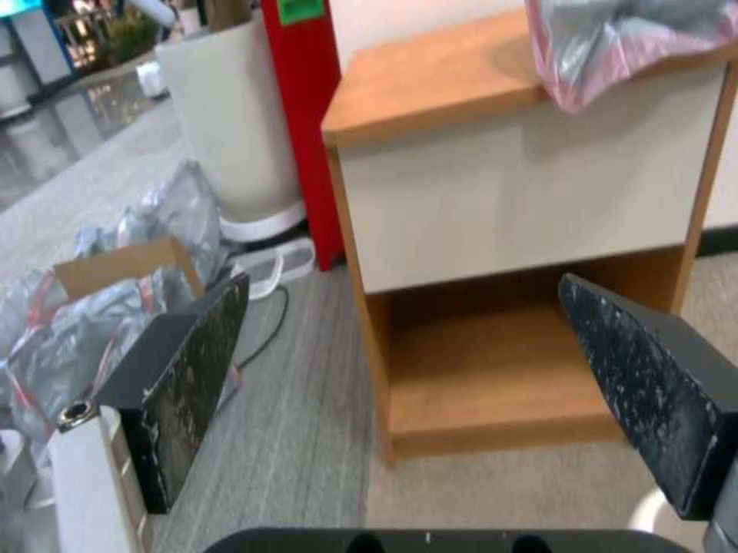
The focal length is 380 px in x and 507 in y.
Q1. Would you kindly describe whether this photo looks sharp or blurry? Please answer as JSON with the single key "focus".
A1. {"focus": "blurry"}

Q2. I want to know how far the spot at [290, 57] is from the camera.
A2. Close to 826 mm.

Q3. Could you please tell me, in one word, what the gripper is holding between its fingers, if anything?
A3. Nothing

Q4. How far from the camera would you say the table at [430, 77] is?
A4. About 426 mm from the camera.

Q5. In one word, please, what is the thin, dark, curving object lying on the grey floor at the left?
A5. Cable

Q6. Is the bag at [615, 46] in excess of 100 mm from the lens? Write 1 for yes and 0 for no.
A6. 1

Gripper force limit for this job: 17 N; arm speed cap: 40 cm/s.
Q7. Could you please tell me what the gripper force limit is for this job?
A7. The gripper force limit for this job is 17 N.

